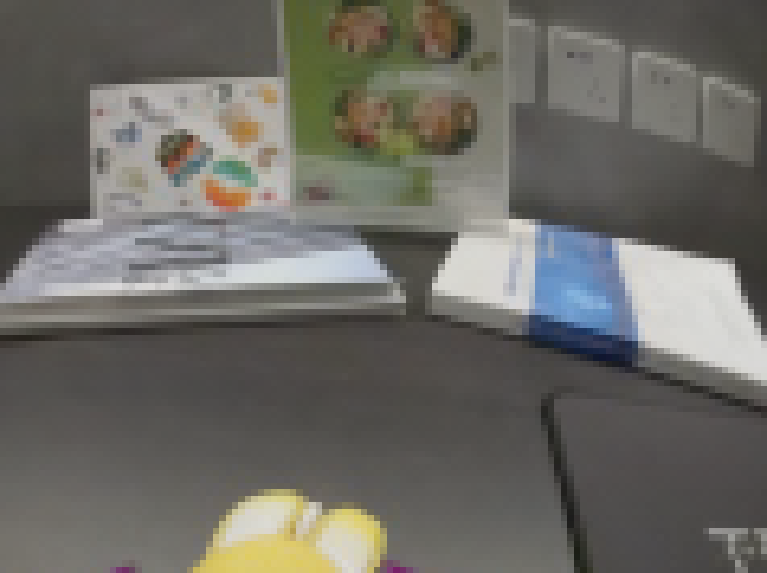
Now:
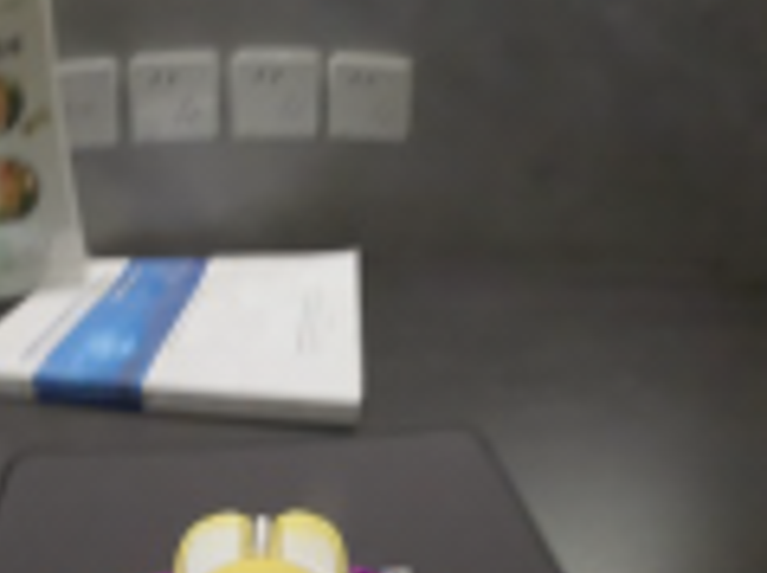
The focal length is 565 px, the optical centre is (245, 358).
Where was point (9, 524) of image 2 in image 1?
[580, 461]
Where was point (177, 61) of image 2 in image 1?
[591, 42]
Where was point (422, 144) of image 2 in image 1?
[760, 174]
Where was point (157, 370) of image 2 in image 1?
[644, 331]
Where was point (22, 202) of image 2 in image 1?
[455, 138]
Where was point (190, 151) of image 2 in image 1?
[593, 130]
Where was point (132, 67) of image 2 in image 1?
[550, 35]
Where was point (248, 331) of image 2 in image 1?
[687, 312]
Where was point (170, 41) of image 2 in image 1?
[584, 22]
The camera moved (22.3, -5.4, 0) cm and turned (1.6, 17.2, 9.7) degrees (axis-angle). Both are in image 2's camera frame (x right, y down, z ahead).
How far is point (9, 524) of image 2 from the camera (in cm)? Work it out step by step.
In image 1: (580, 461)
Lens distortion: too large to triangulate
Estimated depth ≈ 27.9 cm
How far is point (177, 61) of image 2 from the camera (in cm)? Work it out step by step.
In image 1: (591, 42)
Lens distortion: too large to triangulate
Estimated depth ≈ 50.9 cm
